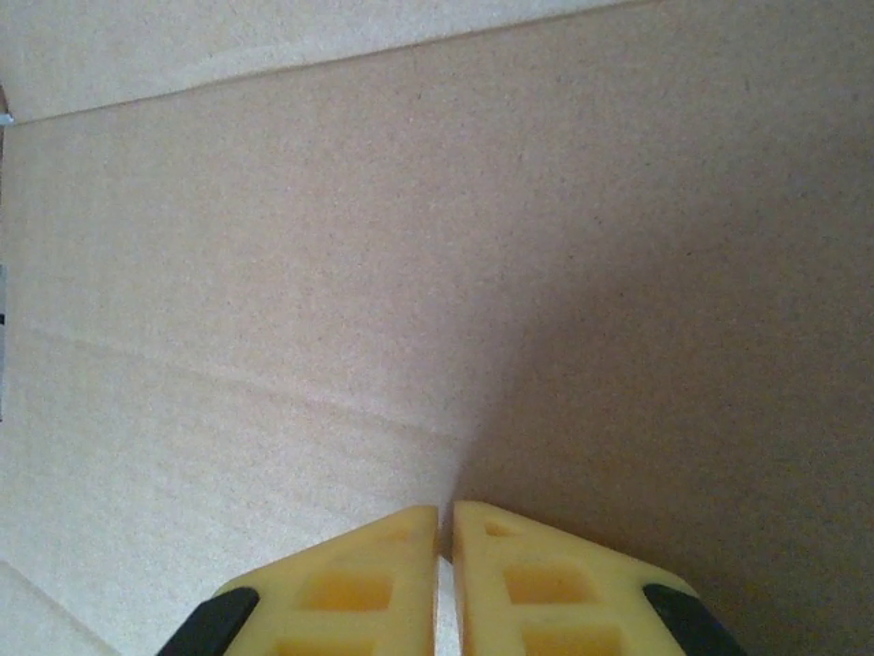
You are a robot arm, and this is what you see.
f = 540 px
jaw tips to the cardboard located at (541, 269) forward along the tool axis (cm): 1.5
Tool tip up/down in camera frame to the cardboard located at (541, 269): up
